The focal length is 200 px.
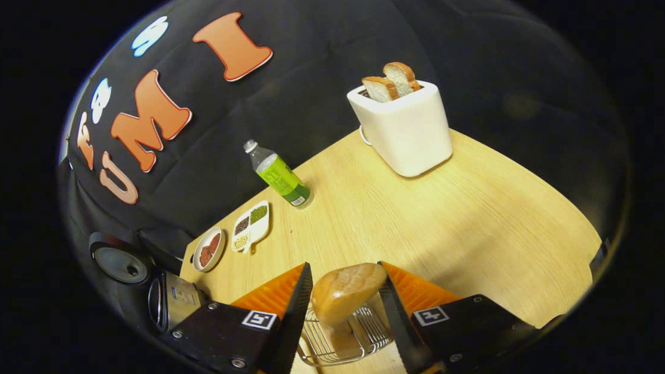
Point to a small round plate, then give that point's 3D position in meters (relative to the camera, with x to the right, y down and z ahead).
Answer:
[209, 249], at (-0.437, 0.255, 0.547)

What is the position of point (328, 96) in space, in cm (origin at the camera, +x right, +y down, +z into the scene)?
(-1.4, -31.8, 53.9)

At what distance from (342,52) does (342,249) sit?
1.968ft

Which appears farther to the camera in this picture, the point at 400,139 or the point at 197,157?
the point at 197,157

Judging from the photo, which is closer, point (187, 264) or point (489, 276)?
point (489, 276)

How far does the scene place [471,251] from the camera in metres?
0.186

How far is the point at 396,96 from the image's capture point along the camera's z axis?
0.810 ft

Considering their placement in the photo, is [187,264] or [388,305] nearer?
[388,305]

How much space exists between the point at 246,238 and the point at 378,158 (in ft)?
1.371

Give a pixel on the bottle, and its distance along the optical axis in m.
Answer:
[277, 175], 0.388 m

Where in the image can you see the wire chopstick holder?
(344, 337)

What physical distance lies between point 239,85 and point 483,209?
665mm

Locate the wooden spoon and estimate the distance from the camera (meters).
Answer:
(347, 291), 0.093 meters

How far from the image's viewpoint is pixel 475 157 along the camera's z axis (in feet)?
0.903

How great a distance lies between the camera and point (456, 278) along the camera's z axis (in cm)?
17.4

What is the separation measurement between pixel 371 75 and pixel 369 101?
35.4cm

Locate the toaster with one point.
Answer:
[402, 124]

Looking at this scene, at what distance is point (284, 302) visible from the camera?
0.288ft

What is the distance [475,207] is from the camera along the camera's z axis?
0.728ft

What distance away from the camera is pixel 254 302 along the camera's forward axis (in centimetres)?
8.3

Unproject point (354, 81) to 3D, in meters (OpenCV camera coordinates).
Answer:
(0.066, -0.377, 0.522)

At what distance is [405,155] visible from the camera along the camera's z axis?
28.8 cm
